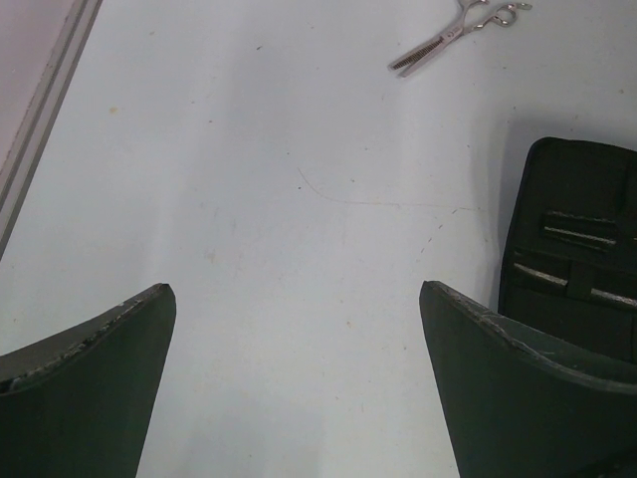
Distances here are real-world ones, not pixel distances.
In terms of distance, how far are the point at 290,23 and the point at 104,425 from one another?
1.377ft

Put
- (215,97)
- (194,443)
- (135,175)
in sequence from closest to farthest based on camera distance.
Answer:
(194,443), (135,175), (215,97)

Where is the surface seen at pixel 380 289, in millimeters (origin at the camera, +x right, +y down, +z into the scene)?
(49, 40, 341)

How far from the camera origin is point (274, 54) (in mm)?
412

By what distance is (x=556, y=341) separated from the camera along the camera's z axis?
92 mm

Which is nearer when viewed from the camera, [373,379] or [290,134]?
[373,379]

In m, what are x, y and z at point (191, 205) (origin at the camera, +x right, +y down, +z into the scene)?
(-0.108, -0.028, 0.358)

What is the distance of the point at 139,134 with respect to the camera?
37.8cm

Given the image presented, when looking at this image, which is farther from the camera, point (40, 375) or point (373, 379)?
point (373, 379)

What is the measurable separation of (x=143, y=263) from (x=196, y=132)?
0.13 metres

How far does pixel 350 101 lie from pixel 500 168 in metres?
0.15

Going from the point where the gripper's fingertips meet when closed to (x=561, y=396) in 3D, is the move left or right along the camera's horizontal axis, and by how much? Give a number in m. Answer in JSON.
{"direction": "right", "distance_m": 0.047}

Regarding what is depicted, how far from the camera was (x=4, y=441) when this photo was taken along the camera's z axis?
6.3 centimetres

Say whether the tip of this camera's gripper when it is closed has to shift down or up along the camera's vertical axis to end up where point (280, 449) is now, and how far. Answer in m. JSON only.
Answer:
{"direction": "down", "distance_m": 0.130}

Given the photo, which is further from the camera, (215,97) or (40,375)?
(215,97)

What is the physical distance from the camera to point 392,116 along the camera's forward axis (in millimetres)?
394

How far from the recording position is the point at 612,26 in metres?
0.44

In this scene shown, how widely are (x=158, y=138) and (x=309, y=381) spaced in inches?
9.68

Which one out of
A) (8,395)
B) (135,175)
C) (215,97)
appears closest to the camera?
(8,395)

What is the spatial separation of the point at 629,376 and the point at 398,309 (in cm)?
27.1

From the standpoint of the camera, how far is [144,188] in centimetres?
36.1

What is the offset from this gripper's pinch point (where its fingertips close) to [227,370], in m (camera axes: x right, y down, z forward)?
(-0.060, 0.079, 0.167)

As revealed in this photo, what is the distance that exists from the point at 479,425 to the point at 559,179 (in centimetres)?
30.0

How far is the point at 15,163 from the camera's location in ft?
1.32

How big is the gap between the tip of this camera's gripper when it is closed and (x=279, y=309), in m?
0.19

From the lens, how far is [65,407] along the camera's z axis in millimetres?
79

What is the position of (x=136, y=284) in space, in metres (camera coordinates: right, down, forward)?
(-0.145, 0.036, 0.334)
